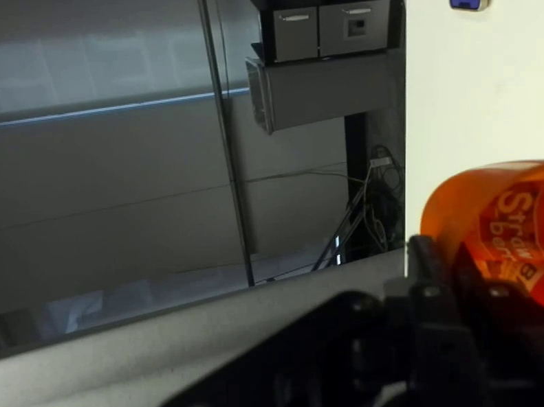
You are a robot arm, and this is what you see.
1. Which object, the point at column 126, row 68 or the point at column 134, row 334, has more distance to the camera?
The point at column 126, row 68
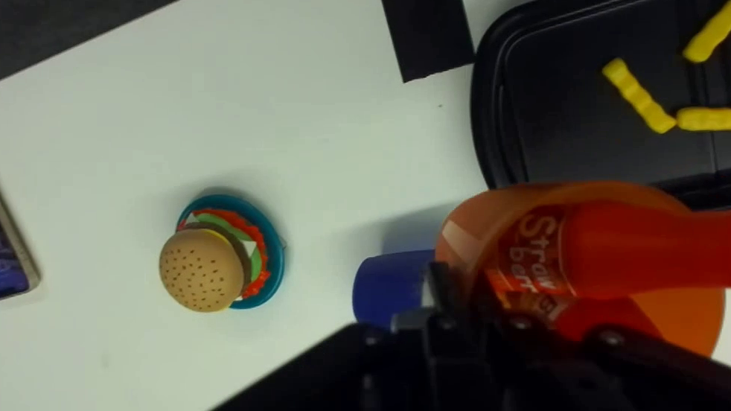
2. Which object, the point at column 214, row 211 or the point at column 717, row 201, has more distance to the camera?
The point at column 214, row 211
